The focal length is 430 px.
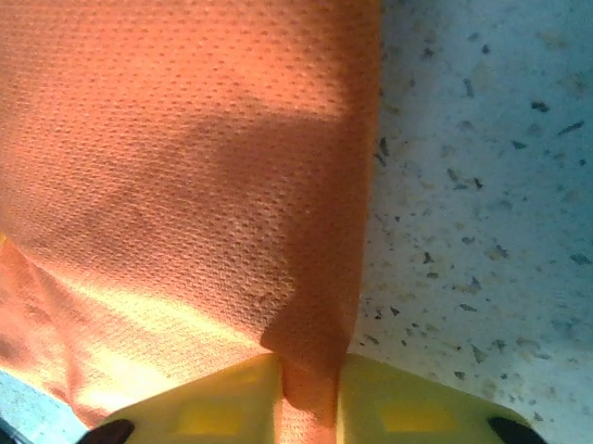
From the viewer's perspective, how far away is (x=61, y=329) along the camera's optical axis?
0.165m

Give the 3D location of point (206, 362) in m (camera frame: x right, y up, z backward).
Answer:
(-0.025, -0.039, -0.119)

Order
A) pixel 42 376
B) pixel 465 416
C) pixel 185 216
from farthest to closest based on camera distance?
pixel 42 376, pixel 185 216, pixel 465 416

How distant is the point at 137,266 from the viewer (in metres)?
0.109

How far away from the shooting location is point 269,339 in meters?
0.093

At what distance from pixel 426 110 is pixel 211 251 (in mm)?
53

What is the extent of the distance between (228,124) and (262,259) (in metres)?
0.028

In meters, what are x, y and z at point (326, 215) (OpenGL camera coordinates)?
(0.005, 0.001, -0.077)

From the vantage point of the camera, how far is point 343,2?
0.063m

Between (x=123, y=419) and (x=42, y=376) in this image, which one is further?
(x=42, y=376)

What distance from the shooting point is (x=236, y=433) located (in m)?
0.061

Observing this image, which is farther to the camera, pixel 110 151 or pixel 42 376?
pixel 42 376

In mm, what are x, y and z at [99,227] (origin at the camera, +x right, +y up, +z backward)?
(-51, -1, -111)

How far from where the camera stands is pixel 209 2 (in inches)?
2.81

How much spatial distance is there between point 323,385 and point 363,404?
25 mm

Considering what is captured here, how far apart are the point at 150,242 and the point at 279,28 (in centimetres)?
6.0

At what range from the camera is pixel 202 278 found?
98 mm

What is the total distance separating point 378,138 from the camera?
0.073m

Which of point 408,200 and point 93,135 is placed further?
point 93,135

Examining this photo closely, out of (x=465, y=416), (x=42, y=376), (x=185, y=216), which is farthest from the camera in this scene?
(x=42, y=376)

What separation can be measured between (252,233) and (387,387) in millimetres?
38

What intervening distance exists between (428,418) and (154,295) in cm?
7.3

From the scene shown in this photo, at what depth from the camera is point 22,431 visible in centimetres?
37.4
